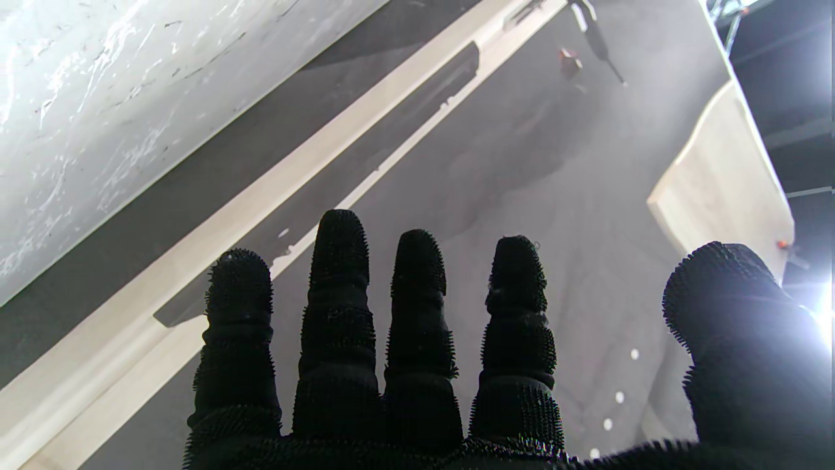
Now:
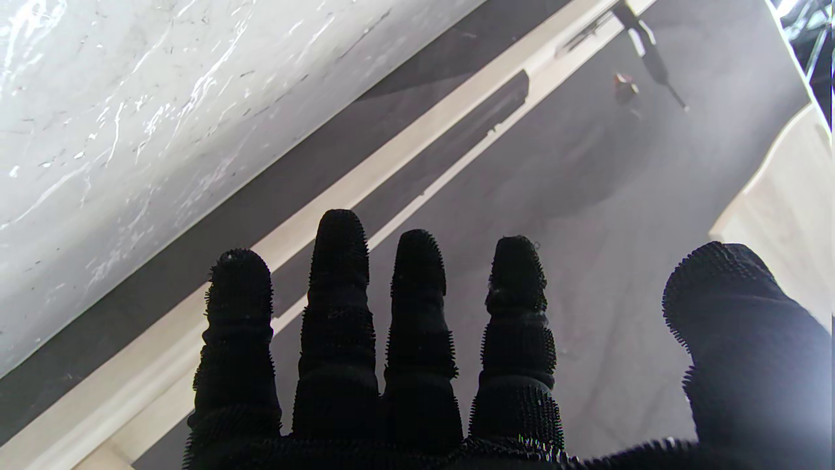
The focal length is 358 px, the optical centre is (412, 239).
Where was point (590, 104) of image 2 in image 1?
[538, 78]
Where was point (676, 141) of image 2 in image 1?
[616, 115]
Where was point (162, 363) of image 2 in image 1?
[96, 363]
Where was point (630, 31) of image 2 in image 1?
[573, 6]
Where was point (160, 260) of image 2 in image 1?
[85, 249]
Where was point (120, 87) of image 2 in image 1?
[9, 25]
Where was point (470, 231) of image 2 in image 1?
[427, 206]
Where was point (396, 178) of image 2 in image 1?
[349, 153]
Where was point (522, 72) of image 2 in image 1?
[472, 43]
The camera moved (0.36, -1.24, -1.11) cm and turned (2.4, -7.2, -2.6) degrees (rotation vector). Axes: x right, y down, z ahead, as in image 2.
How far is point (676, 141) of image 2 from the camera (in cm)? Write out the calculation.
In image 1: (616, 115)
Lens distortion: small
Corrected for the turn = (616, 115) rotated by (-2.4, 7.2, 2.6) degrees = (683, 133)
Disparity in y = 133 − 141 = -8 px, too small to triangulate
Estimated depth ≈ 67.7 cm
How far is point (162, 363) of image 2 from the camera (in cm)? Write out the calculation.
In image 1: (96, 363)
Lens distortion: small
Corrected for the turn = (96, 363) rotated by (-2.4, 7.2, 2.6) degrees = (160, 355)
Disparity in y = 355 − 363 = -8 px, too small to triangulate
Estimated depth ≈ 38.4 cm
